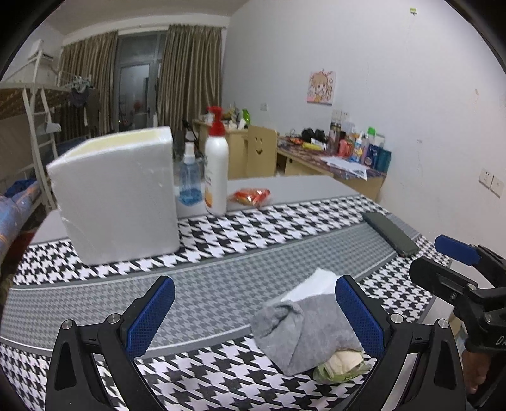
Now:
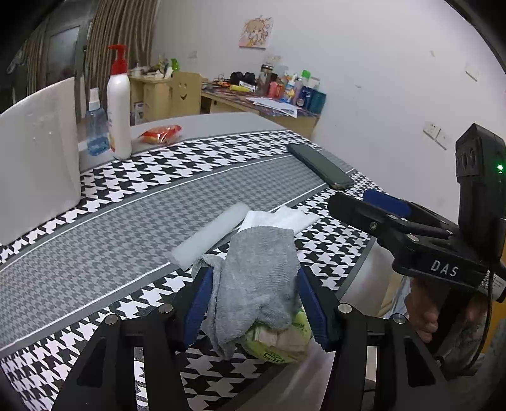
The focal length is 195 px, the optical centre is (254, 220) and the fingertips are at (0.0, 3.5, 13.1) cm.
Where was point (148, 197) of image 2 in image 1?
[248, 258]
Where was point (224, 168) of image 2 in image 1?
[312, 236]
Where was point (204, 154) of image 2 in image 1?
[293, 221]
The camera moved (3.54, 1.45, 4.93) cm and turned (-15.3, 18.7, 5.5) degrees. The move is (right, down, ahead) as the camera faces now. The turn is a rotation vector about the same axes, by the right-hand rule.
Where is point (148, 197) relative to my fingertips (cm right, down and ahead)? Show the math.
In image 1: (248, 258)
Lens distortion: too large to triangulate
Depth by eye ≈ 22.0 cm
Right of the camera ≈ -13.4 cm
Down from the camera ≈ -2.9 cm
Offset = (right, down, depth) - fingertips = (-13.4, -2.9, 22.0) - (0.0, 3.5, 13.1) = (-13.4, -6.4, 8.9) cm
Between the fingers? no
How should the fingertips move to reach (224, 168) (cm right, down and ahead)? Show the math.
In image 1: (312, 236)
Lens distortion: too large to triangulate
Depth by eye ≈ 30.2 cm
Right of the camera ≈ -4.8 cm
Down from the camera ≈ -8.4 cm
Offset = (right, down, depth) - fingertips = (-4.8, -8.4, 30.2) - (0.0, 3.5, 13.1) = (-4.8, -11.9, 17.1) cm
Between the fingers? no
